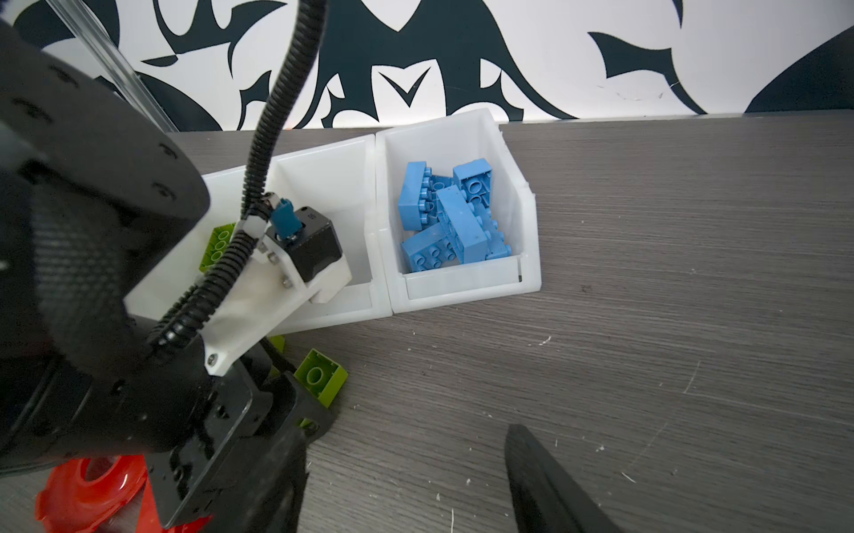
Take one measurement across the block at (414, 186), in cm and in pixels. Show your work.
Physical span: about 6.9 cm
Edges: (411, 230), (416, 161)
Span in the image = sqrt((416 - 411)^2 + (230 - 161)^2) = 69 px
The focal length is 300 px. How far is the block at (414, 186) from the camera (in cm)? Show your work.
Distance = focal length * physical span / span in the image = 300 * 6.9 / 69 = 30.0 cm
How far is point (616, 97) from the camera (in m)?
0.41
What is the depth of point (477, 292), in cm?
23.7
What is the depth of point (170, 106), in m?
0.66
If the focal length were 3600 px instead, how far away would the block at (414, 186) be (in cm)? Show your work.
Distance = focal length * physical span / span in the image = 3600 * 6.9 / 69 = 360.0 cm
